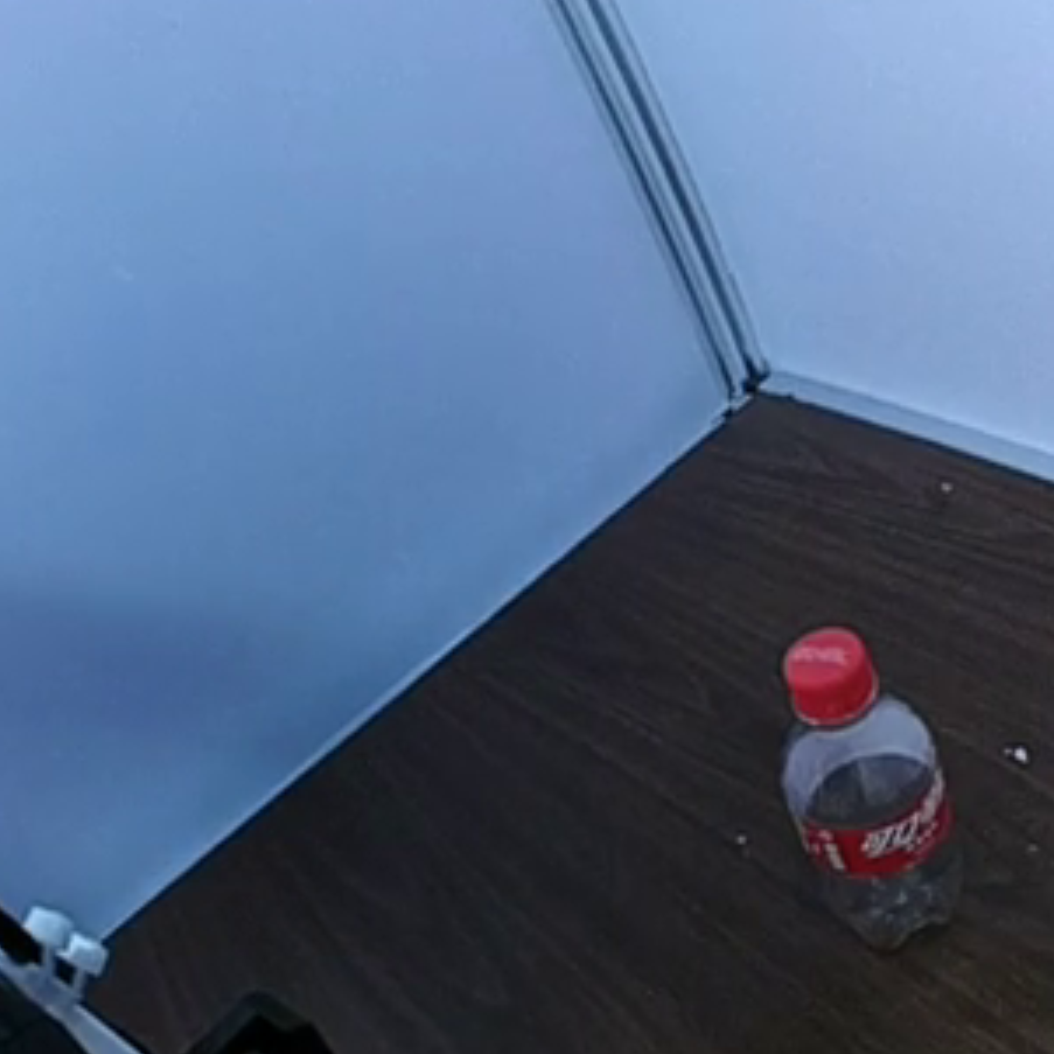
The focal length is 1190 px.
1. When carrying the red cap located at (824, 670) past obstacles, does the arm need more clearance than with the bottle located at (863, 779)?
no
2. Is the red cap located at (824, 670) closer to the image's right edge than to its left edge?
yes
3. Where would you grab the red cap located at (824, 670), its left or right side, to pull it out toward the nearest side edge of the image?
right
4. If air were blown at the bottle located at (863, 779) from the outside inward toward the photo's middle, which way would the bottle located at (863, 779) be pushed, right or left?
left
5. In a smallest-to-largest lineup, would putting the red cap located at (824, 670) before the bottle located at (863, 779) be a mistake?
no
